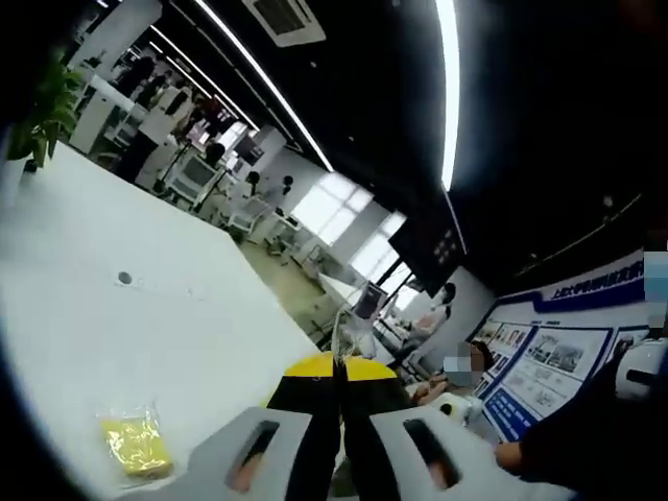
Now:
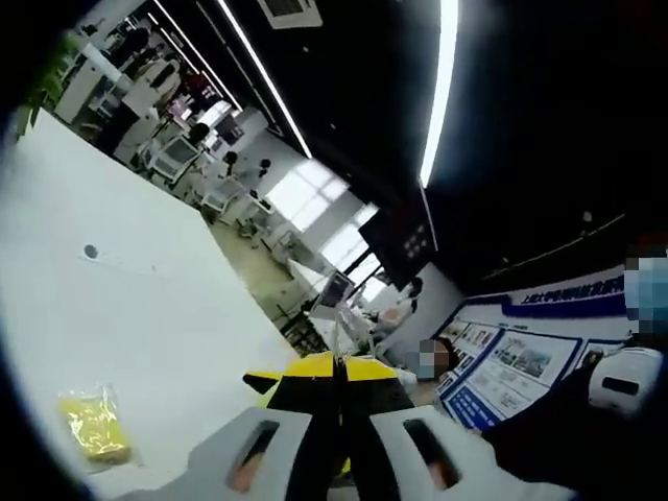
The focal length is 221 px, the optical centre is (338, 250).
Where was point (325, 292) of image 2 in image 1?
[358, 305]
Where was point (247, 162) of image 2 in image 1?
[270, 181]
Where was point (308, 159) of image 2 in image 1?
[329, 172]
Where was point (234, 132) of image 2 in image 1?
[253, 152]
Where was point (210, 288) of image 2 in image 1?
[245, 307]
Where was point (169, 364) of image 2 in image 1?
[208, 381]
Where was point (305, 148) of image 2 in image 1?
[325, 162]
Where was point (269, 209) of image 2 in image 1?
[296, 225]
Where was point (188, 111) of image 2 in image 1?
[205, 134]
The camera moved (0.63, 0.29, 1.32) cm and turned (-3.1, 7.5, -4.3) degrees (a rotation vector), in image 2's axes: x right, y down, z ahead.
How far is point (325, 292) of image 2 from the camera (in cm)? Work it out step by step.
In image 1: (358, 305)
Lens distortion: small
With the camera's turn undone = (358, 305) rotated by (3.1, -7.5, 4.3) degrees = (325, 293)
Parallax in y = 293 - 292 = 1 px, too small to triangulate
Estimated depth ≈ 95.8 cm
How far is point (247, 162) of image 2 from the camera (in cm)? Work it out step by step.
In image 1: (270, 181)
Lens distortion: too large to triangulate
Estimated depth ≈ 569.2 cm
